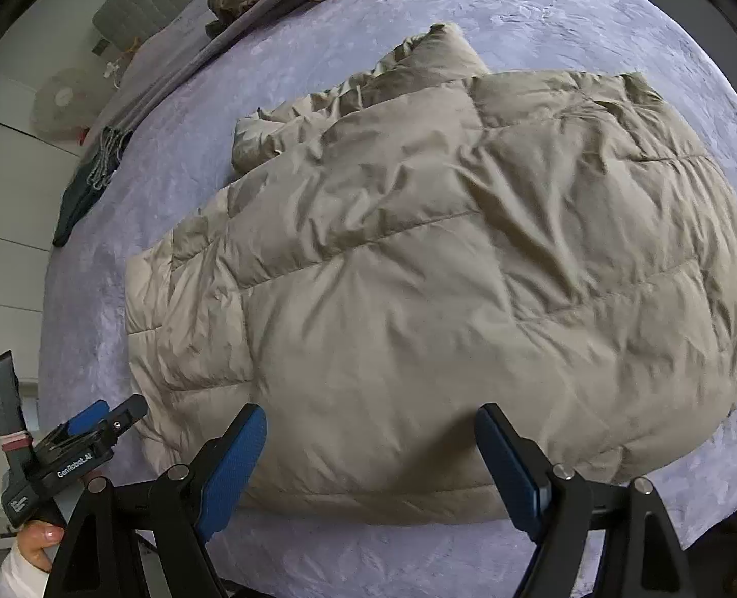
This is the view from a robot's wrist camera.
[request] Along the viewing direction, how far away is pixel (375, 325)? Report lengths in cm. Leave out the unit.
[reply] 14.0
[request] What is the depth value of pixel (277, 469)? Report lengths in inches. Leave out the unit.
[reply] 5.9
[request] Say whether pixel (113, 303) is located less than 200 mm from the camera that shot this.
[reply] No.
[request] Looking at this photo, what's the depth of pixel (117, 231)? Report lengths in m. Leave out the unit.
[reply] 0.406
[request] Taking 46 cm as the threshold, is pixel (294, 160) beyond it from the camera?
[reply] No.
